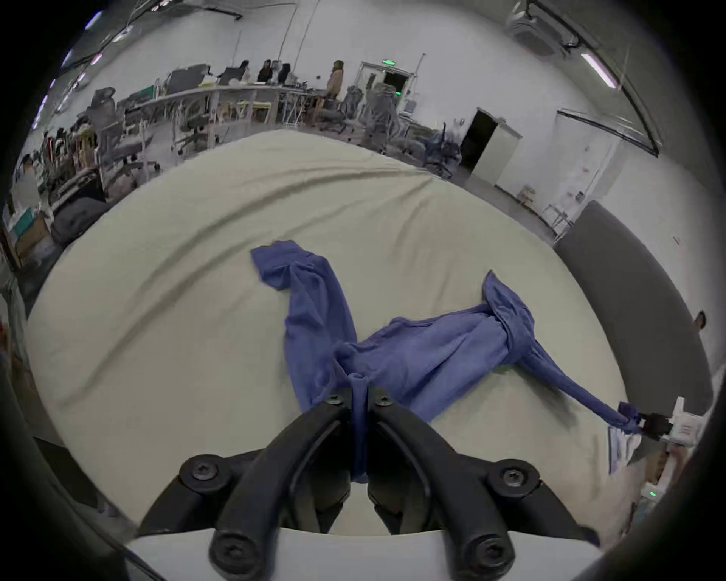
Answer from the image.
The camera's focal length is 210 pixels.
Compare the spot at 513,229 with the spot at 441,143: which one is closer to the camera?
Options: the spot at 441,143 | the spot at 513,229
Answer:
the spot at 513,229
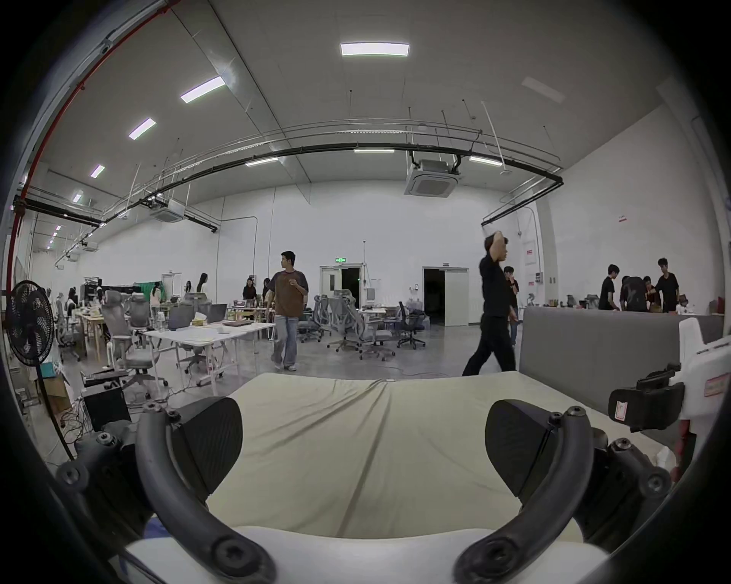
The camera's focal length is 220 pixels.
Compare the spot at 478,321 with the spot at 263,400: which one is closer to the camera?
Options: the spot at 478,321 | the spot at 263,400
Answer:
the spot at 263,400
